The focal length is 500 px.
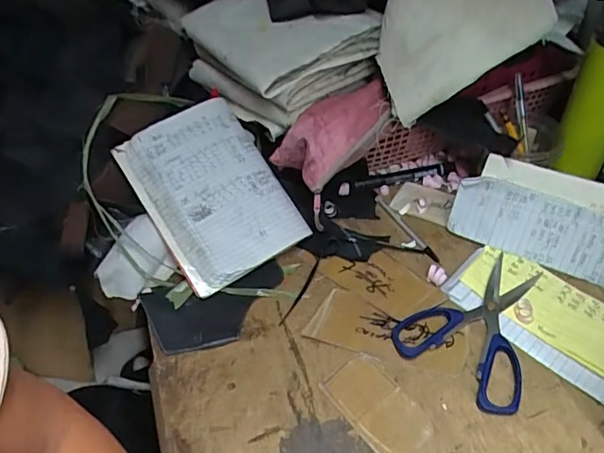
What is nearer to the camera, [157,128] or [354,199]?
[157,128]

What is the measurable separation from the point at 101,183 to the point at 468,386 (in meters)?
0.464

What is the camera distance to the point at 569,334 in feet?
1.568

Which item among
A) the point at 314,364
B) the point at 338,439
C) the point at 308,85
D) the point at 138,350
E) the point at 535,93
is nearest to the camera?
the point at 338,439

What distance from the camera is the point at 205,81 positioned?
663 mm

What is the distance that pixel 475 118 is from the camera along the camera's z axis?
0.620m

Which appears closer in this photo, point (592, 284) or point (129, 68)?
point (592, 284)

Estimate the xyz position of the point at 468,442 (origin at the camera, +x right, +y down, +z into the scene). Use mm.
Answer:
(145, 188, 426)

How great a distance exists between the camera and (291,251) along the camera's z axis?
1.906ft

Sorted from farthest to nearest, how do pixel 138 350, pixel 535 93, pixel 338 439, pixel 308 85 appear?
pixel 138 350, pixel 535 93, pixel 308 85, pixel 338 439

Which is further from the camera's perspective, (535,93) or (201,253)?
(535,93)

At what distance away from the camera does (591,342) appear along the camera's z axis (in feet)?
1.534

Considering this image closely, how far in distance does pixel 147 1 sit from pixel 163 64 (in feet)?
0.284

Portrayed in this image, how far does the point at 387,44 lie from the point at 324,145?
0.442 feet

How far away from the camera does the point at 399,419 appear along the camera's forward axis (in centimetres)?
44.1

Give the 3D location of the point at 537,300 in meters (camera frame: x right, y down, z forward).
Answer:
(0.249, 0.078, 0.512)

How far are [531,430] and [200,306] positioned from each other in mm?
344

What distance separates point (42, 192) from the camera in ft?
1.936

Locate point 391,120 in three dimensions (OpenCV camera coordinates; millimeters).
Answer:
(96, -113, 524)

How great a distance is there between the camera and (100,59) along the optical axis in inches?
26.08

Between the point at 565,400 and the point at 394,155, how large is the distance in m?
0.341

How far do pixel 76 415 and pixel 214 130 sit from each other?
348 mm

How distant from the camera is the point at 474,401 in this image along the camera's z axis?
448mm
